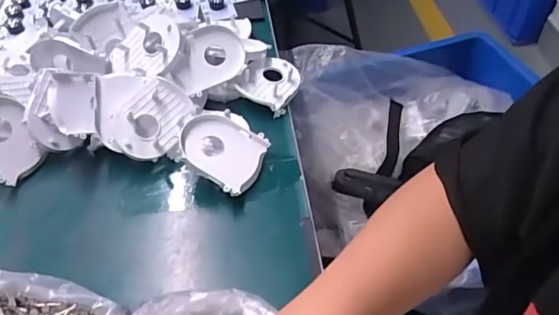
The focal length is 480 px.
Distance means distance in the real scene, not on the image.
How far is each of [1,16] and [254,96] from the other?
0.384 metres

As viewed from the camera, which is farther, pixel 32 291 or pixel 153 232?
pixel 153 232

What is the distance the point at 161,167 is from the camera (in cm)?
48.4

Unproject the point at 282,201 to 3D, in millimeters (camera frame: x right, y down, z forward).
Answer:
(2, 40, 452)

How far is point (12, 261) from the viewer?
0.412m

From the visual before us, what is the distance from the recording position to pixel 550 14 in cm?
138.3

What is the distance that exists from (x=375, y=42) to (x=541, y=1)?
0.502 meters

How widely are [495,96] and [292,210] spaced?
52.8 cm

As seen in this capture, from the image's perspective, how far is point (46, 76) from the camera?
1.530 ft

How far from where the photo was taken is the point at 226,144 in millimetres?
466

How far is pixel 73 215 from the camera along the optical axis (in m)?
0.449

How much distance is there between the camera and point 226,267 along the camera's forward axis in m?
0.413

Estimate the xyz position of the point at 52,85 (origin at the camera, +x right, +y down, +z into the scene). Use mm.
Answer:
(-221, -70, 454)

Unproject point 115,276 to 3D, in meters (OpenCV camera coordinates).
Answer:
(-0.141, 0.101, 0.410)

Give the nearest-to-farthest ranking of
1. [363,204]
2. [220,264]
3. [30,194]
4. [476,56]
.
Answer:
[220,264]
[30,194]
[363,204]
[476,56]

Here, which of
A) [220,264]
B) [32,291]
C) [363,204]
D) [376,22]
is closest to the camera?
[32,291]

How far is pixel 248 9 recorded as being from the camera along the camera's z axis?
642 millimetres

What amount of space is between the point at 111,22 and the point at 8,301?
31.3 centimetres

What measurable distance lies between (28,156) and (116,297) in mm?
177

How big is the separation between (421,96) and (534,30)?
2.803ft

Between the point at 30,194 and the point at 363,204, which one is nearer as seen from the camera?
the point at 30,194

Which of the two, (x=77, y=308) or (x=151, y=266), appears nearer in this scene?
(x=77, y=308)

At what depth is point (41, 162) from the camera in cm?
47.4
